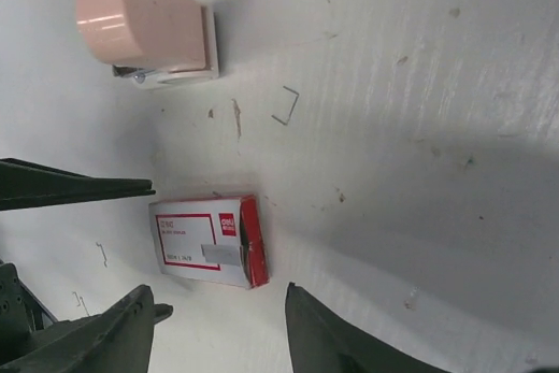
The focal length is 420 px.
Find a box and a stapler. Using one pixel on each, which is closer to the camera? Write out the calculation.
Box: at (206, 240), depth: about 19.1 cm
Stapler: at (153, 30), depth: about 11.7 cm
Comparison: 11.7 < 19.1
Closer to the camera: stapler
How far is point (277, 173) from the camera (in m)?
0.167
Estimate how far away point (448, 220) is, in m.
0.124
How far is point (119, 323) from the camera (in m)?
0.103
